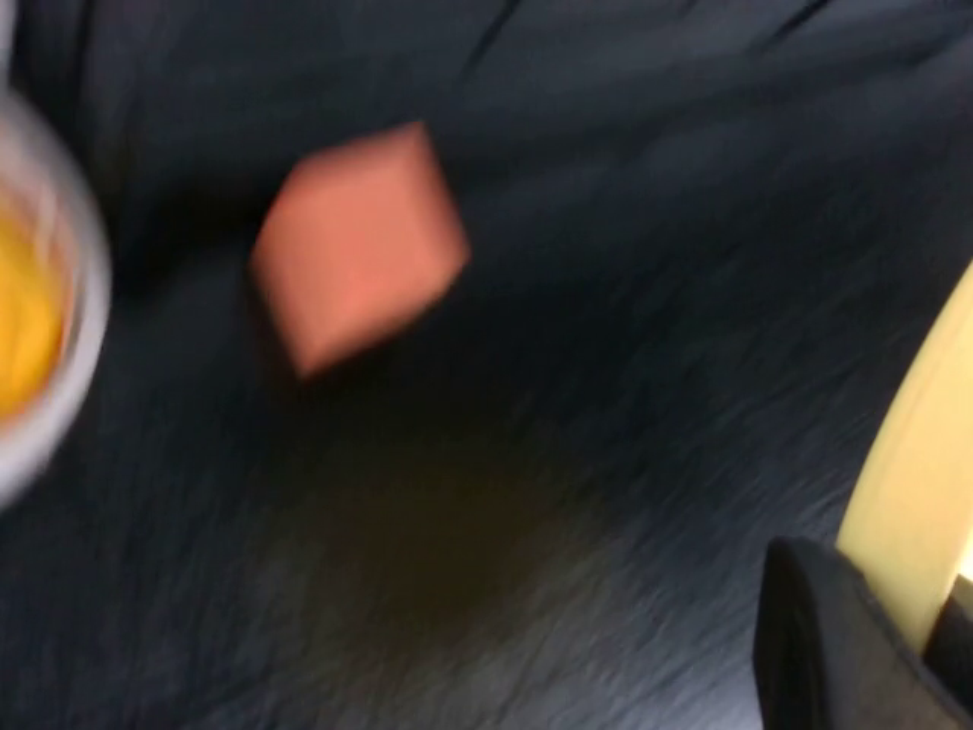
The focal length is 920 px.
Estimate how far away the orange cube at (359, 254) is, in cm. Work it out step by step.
Physical size: about 6.3 cm
Endpoints: (318, 154), (392, 335)
Size in the image = sqrt((392 - 318)^2 + (335 - 154)^2) = 196 px
Distance = focal length * physical size / size in the image = 920 * 6.3 / 196 = 29.6 cm
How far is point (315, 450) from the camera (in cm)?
28.5
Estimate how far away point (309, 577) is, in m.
0.27
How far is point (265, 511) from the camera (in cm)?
27.4
